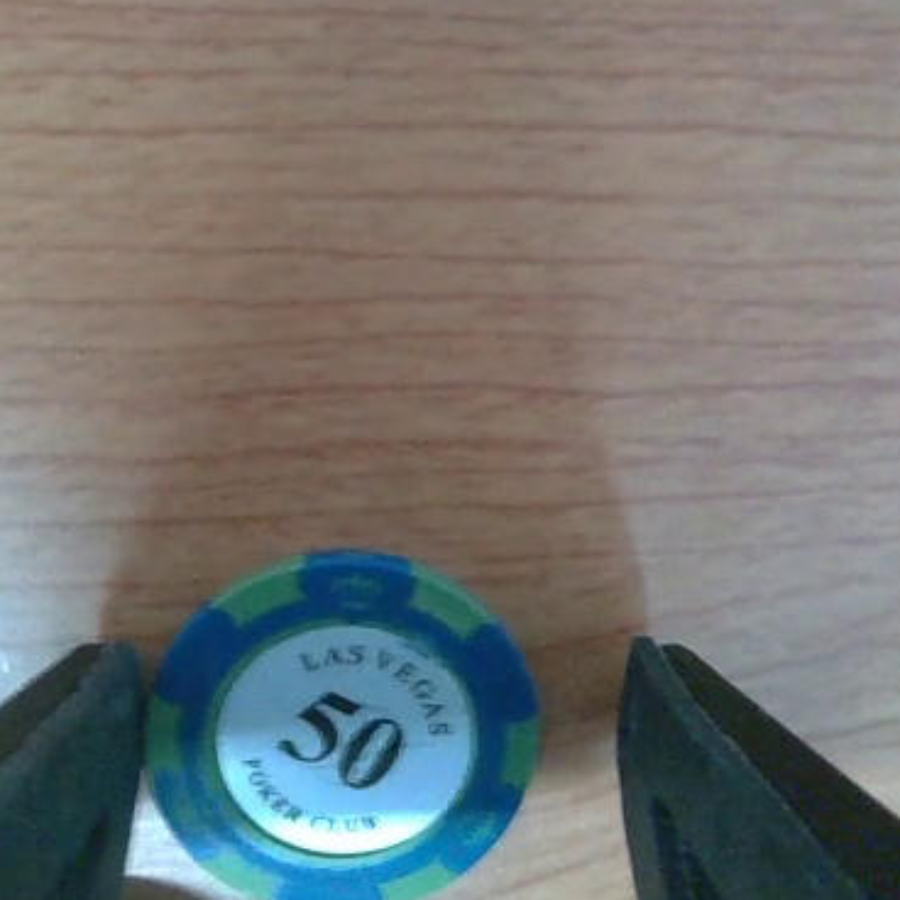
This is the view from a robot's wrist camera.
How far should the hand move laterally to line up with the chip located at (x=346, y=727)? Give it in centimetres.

0.3 cm left.

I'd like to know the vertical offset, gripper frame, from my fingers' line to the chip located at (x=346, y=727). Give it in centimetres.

0.2 cm down.

